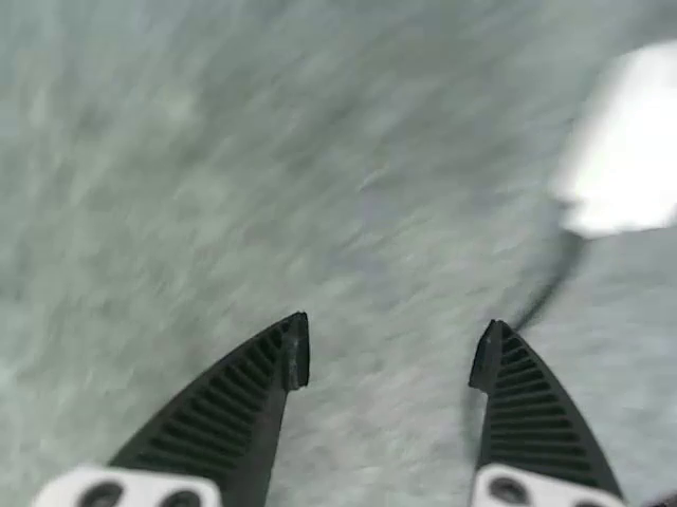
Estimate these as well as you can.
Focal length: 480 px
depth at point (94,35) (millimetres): 146
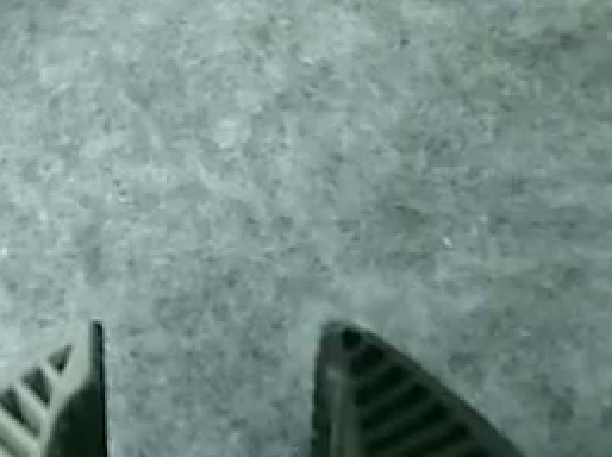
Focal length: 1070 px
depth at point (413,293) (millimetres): 154
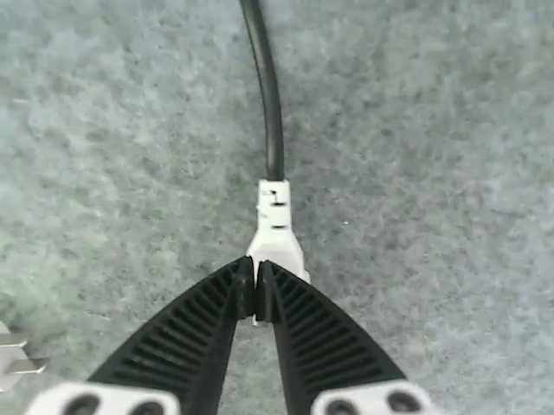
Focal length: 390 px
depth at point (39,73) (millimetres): 119
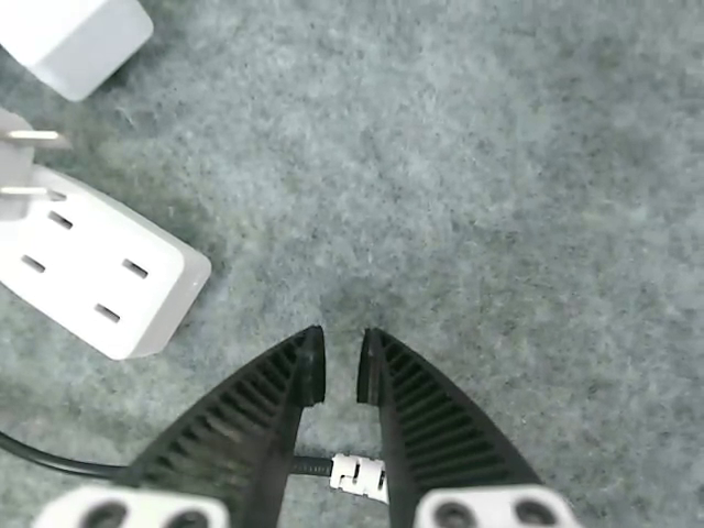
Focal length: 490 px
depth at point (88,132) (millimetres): 137
